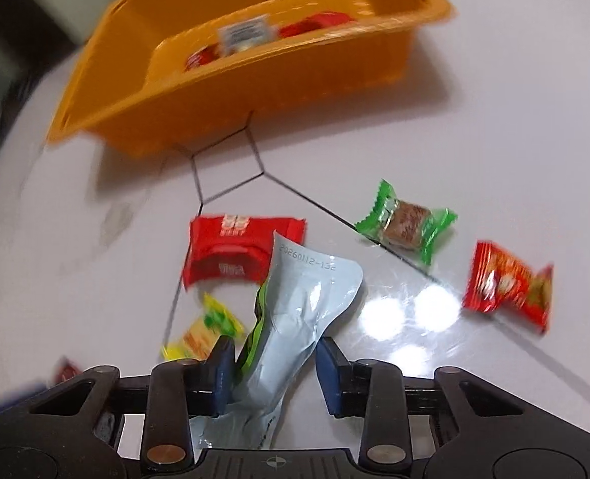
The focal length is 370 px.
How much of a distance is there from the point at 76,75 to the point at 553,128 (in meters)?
0.359

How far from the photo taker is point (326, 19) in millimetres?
236

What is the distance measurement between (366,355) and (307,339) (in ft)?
0.164

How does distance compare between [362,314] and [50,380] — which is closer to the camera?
[362,314]

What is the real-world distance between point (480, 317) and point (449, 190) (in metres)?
0.073

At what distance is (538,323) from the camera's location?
0.485 feet

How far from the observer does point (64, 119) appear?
230 millimetres

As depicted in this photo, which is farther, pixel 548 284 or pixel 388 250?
pixel 388 250

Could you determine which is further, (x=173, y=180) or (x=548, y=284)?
(x=173, y=180)

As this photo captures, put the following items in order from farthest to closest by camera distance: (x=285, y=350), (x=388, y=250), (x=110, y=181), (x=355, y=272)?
(x=110, y=181), (x=388, y=250), (x=355, y=272), (x=285, y=350)

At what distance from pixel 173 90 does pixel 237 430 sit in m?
0.181

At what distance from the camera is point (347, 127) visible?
0.235 metres

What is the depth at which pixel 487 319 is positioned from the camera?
0.167 meters

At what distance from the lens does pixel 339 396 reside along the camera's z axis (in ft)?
0.311

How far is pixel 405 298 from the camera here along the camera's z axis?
0.183 meters

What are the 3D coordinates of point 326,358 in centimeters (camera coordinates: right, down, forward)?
(1.0, 3.7, 11.4)

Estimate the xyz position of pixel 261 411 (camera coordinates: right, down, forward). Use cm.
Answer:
(-1.2, 6.3, 12.8)

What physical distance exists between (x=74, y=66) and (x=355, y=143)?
0.424 metres

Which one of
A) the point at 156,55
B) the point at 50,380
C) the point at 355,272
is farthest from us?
the point at 156,55

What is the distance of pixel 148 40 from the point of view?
0.338m

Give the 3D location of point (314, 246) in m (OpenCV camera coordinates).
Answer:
(0.011, 0.004, 0.208)

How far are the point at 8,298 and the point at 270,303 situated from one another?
11.25 inches

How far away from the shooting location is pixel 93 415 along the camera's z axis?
6.2 cm
